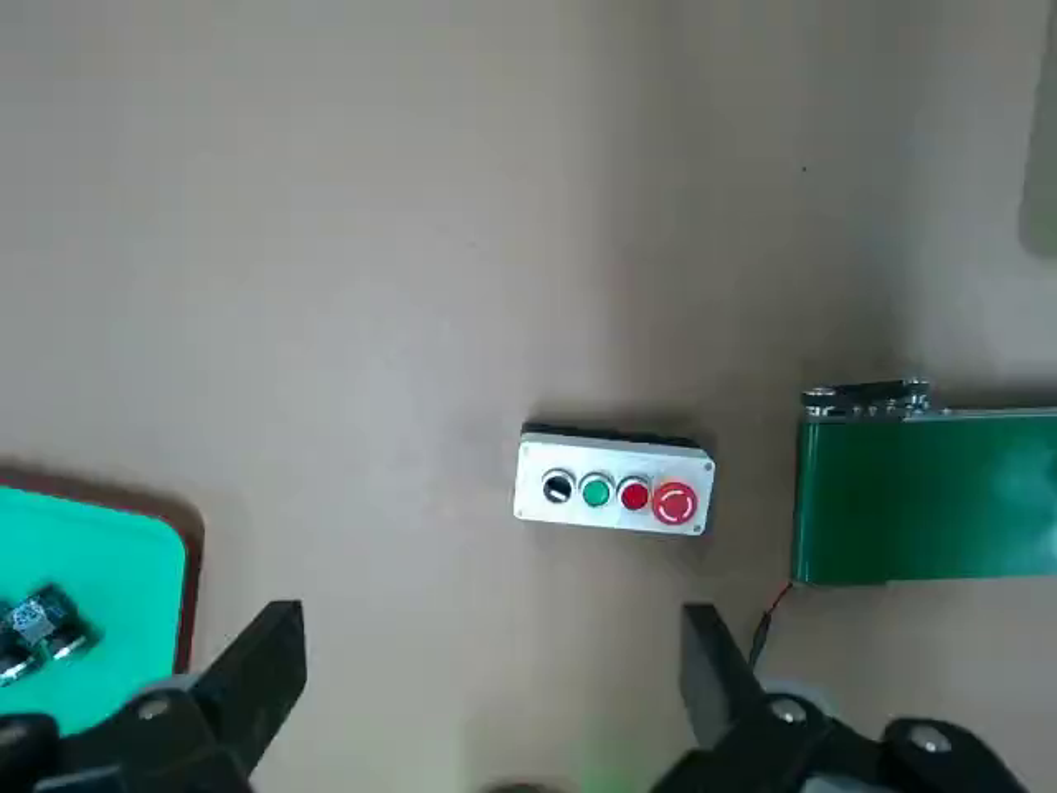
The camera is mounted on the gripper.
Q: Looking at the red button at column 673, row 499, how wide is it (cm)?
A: 3.6 cm
